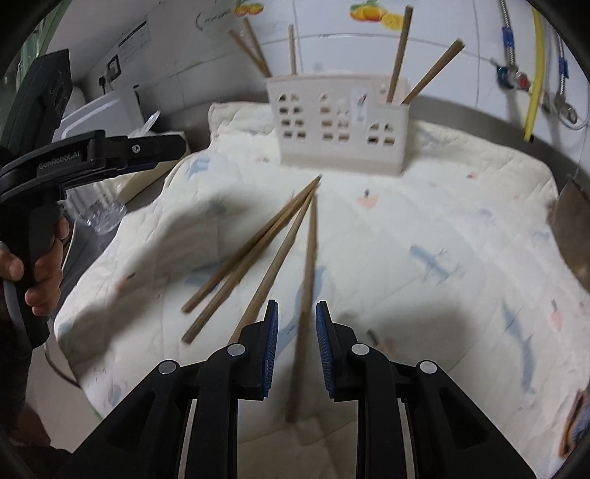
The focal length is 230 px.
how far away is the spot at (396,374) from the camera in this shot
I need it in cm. It's about 6.6 centimeters away.
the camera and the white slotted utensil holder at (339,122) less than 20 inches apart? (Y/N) Y
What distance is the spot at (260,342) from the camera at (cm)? Roughly 8.4 centimeters.
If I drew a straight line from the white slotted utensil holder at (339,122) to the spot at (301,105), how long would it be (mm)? Around 55 millimeters, point to point.
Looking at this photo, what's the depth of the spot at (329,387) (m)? It's roughly 0.069 meters from the lens.
